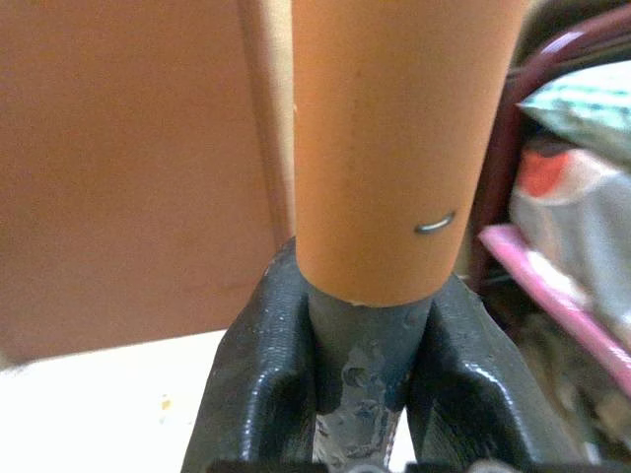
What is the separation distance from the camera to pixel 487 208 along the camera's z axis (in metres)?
0.927

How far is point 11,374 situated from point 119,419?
0.394m

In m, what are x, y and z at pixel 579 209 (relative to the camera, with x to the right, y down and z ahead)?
(0.449, -0.049, 0.697)

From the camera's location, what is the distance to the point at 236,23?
0.770 m

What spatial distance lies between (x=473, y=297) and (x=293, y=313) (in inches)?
1.29

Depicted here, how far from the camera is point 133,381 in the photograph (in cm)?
105.8

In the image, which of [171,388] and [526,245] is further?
[171,388]

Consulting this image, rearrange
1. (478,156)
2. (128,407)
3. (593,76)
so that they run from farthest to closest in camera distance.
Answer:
(128,407) → (593,76) → (478,156)

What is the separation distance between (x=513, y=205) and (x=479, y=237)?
4.29 inches

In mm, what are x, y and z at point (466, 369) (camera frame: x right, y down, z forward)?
(21, 19, 59)

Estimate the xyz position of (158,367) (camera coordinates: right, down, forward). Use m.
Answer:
(-0.447, 0.356, 1.097)

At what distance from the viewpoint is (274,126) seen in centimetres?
88.5

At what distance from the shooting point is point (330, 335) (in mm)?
64

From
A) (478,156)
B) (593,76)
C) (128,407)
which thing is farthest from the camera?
(128,407)

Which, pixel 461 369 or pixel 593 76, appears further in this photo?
pixel 593 76

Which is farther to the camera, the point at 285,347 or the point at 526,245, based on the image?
the point at 526,245

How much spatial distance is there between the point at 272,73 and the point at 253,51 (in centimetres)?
5.5

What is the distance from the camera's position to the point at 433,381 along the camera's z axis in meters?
0.065

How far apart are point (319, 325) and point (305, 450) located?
0.070 feet

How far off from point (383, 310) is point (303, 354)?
1.5 cm

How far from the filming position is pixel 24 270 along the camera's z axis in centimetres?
94.3

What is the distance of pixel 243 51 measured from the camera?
2.621 feet

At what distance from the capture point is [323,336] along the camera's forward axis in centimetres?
6.5
